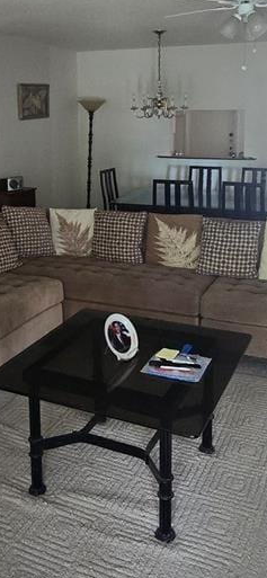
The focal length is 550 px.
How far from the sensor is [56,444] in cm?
244

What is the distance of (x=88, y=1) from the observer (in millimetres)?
3528

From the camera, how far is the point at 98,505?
7.74 ft

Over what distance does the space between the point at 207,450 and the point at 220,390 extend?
19.7 inches

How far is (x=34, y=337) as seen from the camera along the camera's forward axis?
11.8ft

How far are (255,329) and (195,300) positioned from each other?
0.42 metres

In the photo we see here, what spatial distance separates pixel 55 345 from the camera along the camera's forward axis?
8.65ft

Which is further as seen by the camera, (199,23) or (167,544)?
(199,23)

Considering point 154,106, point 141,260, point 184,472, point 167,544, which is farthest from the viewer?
point 154,106

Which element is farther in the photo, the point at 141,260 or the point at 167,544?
the point at 141,260

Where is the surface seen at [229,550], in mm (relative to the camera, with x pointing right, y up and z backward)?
(330, -892, -2159)

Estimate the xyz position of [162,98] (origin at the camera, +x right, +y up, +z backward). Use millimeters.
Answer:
(323, 2121, -5806)

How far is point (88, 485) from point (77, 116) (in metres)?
5.39

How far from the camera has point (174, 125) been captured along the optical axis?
261 inches

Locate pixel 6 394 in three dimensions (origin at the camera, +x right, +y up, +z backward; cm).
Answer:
(-72, -56, -318)

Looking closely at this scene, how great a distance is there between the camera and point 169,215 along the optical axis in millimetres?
4131

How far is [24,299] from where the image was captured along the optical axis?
11.3ft

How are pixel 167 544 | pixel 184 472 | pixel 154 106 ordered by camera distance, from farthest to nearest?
pixel 154 106 → pixel 184 472 → pixel 167 544

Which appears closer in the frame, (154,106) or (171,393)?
(171,393)

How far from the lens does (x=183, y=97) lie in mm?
6384

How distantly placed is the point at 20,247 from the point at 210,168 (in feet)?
7.36

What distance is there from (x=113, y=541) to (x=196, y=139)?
5.44m

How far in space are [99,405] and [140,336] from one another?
2.07ft
